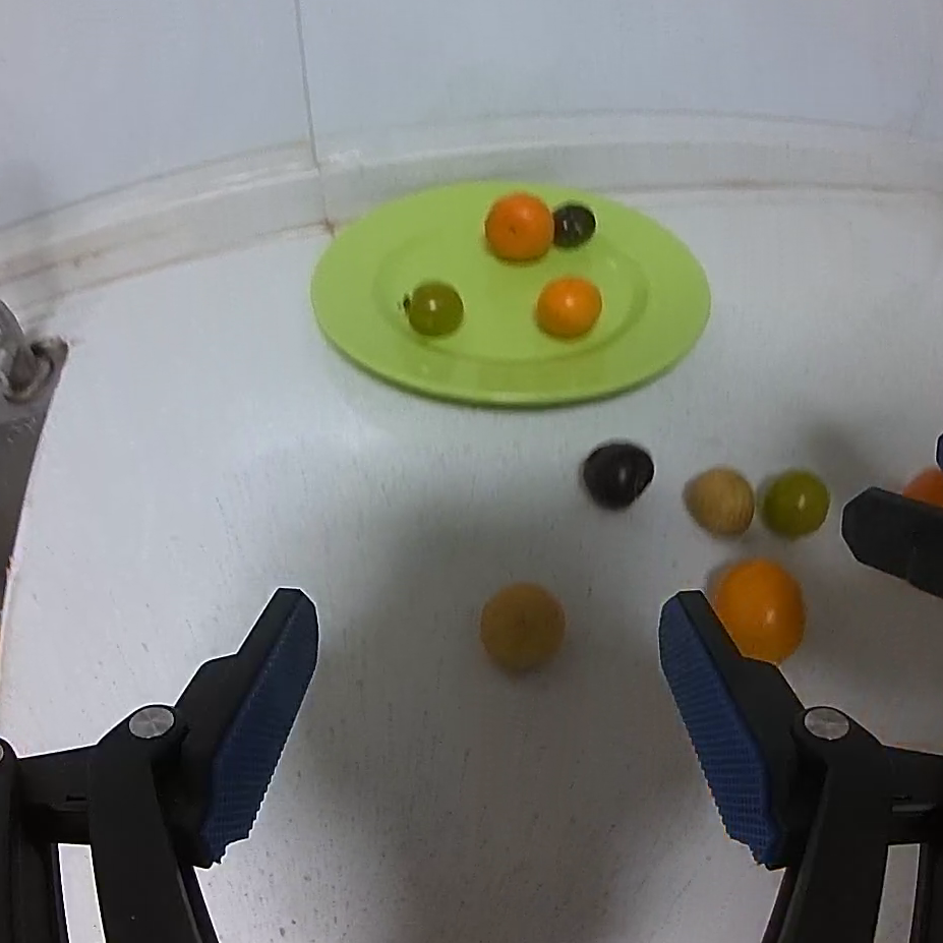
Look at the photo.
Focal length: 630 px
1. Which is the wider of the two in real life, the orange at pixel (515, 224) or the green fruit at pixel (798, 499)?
orange
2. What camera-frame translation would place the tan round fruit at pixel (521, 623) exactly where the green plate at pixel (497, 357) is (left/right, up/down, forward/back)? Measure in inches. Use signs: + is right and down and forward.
[-0.2, -3.8, 4.4]
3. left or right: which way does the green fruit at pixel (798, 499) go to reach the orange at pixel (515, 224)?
left
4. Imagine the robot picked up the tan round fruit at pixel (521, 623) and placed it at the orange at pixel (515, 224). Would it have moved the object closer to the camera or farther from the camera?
farther
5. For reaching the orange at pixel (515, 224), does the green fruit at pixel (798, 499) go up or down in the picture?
up
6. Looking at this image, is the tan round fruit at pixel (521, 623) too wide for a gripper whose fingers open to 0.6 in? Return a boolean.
True
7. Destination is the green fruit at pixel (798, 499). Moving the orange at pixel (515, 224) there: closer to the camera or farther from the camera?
closer
